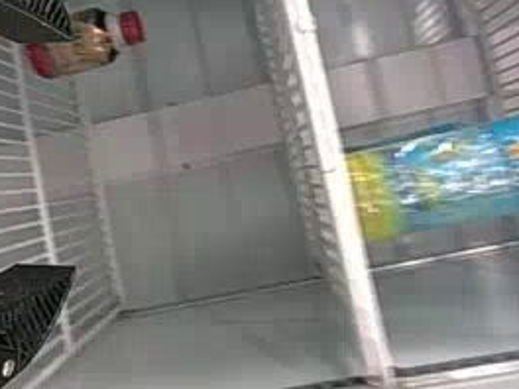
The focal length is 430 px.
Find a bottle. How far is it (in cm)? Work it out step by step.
Pixel: (506, 167)
Opposite edges: (486, 127), (505, 215)
Apparent size = √((505 − 486)² + (215 − 127)²) = 90 px
Physical size ≈ 6.0 cm
Distance = focal length × physical size ÷ apparent size = 430 × 6.0 ÷ 90 = 28.7 cm
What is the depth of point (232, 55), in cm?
62.2
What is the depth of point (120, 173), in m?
0.615
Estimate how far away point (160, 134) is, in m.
0.611
